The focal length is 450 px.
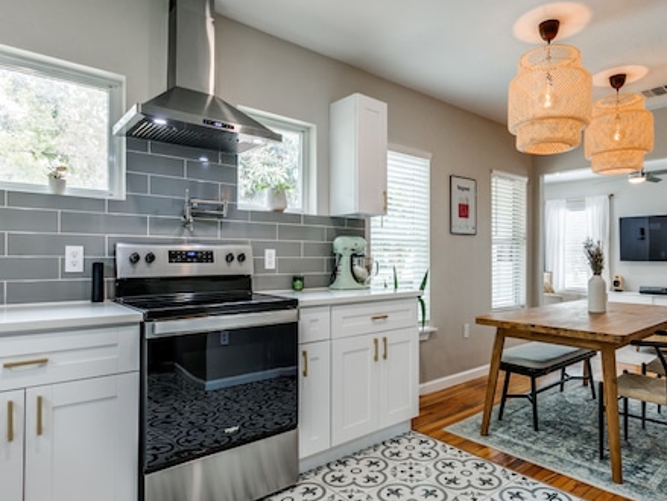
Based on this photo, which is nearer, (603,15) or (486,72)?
(603,15)

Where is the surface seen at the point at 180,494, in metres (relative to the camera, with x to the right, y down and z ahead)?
(-0.65, 1.05, 2.04)

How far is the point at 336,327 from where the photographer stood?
103 inches

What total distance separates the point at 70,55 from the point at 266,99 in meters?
1.04

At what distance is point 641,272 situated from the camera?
699 centimetres

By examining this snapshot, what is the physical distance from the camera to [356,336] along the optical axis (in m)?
2.70

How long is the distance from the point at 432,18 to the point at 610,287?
257 inches

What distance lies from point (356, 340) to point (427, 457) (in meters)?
0.81

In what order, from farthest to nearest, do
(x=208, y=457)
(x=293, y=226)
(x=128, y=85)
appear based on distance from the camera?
(x=293, y=226) > (x=128, y=85) > (x=208, y=457)

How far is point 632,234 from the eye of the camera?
696 centimetres

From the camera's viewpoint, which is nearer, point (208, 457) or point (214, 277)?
point (208, 457)

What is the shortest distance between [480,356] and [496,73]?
2619 millimetres

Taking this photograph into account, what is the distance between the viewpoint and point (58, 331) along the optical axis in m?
1.83

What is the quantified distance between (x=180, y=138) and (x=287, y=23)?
1.03 m

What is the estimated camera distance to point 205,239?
2.71 meters

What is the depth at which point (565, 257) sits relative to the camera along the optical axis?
7.75 m

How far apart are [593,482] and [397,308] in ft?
4.73

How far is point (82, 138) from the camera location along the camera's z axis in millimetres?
2472

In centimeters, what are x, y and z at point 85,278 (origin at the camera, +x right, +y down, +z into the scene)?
(-118, 14, 236)

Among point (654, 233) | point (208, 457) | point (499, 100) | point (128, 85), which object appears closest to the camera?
point (208, 457)

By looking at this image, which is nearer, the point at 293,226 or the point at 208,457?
the point at 208,457

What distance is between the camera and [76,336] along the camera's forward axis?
1.86 metres

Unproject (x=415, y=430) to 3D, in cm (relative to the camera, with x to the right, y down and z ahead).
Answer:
(58, 124, 304)
